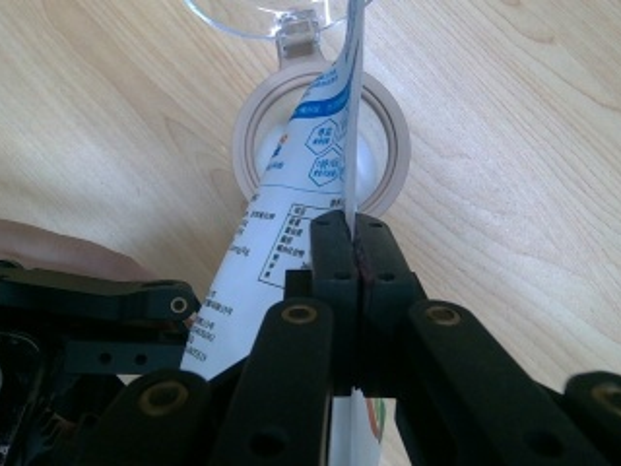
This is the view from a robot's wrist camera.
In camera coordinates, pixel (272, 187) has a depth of 14 cm.
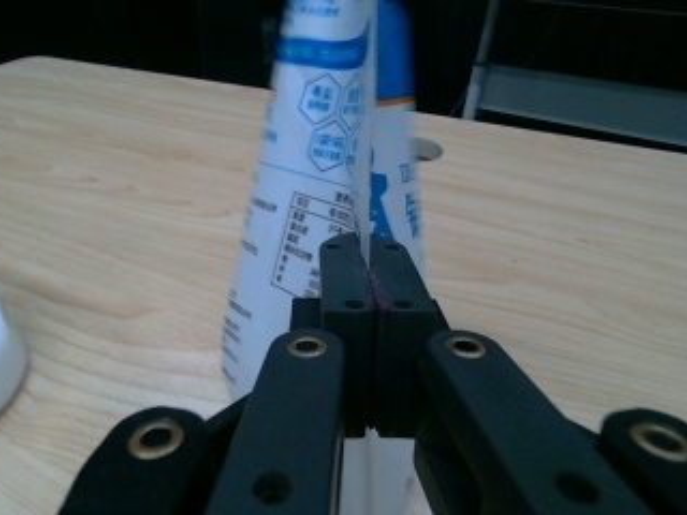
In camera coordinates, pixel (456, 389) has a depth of 6 cm.
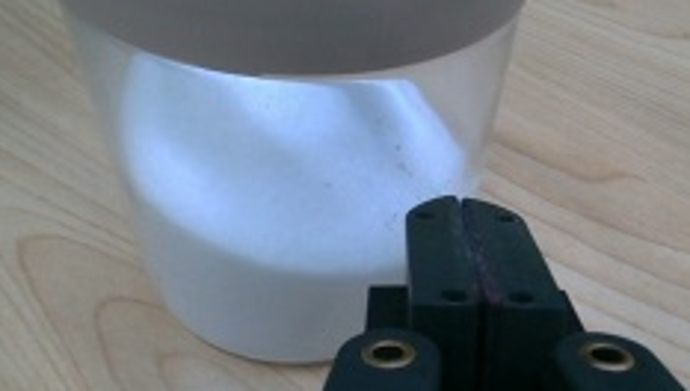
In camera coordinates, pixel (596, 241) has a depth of 17 cm.
